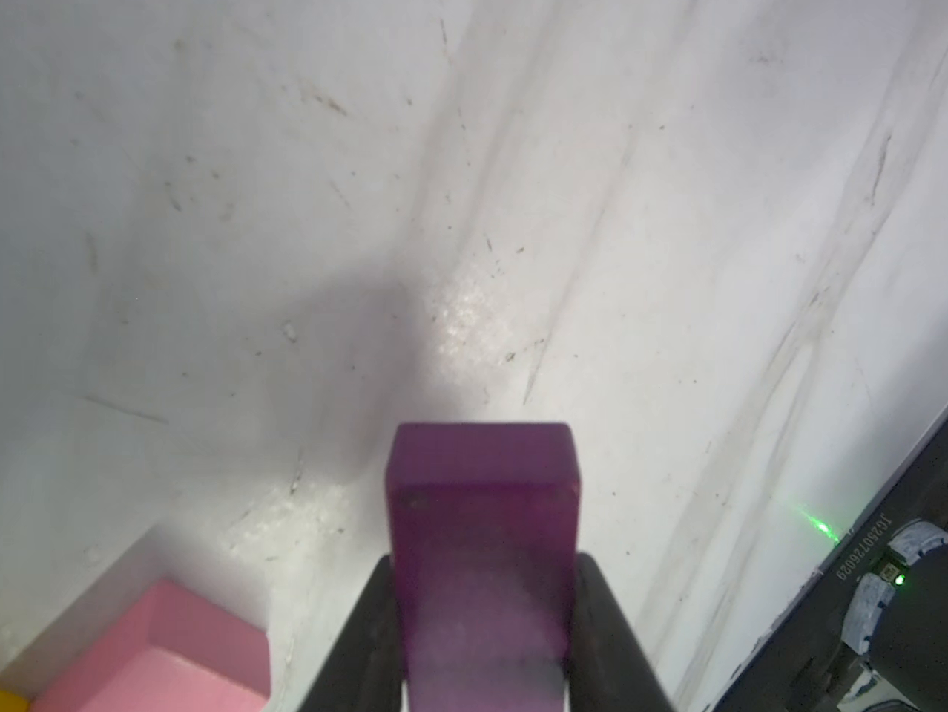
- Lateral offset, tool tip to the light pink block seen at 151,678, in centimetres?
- 6.0 centimetres to the left
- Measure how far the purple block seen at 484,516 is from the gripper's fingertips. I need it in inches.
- ~1.2 inches
